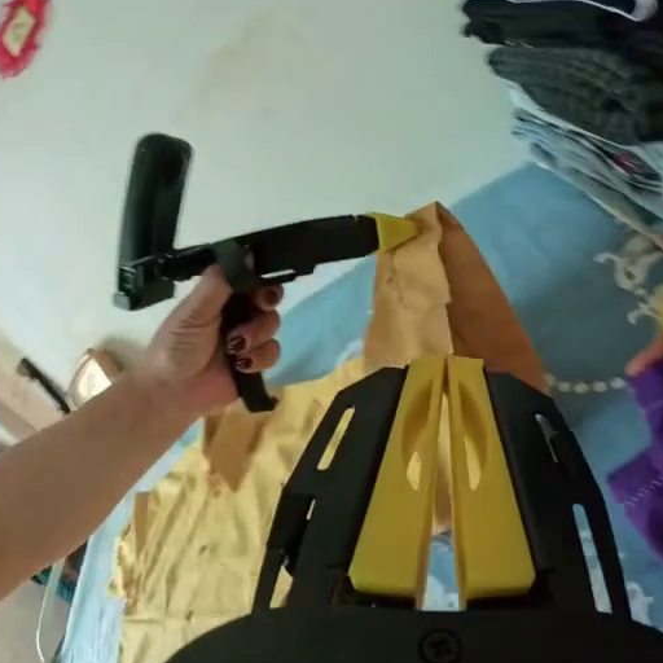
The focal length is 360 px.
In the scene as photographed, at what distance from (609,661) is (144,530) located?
37.03 inches

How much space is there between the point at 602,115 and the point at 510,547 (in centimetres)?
38.5

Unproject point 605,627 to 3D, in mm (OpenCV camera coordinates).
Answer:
(38, 45, 32)

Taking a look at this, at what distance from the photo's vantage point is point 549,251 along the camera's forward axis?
16.17 inches

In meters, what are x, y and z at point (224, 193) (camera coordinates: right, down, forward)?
(-0.248, -0.301, 0.792)

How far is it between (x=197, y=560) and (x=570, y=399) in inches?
23.17

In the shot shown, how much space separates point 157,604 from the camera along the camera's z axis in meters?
0.518

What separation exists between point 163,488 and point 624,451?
0.881 meters

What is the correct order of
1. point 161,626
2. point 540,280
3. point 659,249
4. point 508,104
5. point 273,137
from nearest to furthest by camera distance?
point 659,249, point 540,280, point 161,626, point 508,104, point 273,137

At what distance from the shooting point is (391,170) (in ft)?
2.313

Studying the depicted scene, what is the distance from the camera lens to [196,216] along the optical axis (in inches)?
33.03

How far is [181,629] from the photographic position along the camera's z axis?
16.70 inches

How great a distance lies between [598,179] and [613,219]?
77 mm

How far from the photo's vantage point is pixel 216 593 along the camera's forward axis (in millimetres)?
423

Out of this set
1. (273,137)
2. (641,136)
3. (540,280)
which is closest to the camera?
(641,136)

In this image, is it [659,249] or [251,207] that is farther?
[251,207]

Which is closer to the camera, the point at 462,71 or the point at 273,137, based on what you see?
the point at 462,71

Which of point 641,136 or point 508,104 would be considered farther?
point 508,104

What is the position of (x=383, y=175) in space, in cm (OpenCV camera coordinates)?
(9.2, -32.0, 71.4)

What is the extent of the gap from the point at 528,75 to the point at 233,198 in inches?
24.88

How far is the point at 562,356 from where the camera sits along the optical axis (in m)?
0.294

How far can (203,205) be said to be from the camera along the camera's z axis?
816 mm

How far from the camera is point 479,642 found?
3.7 centimetres
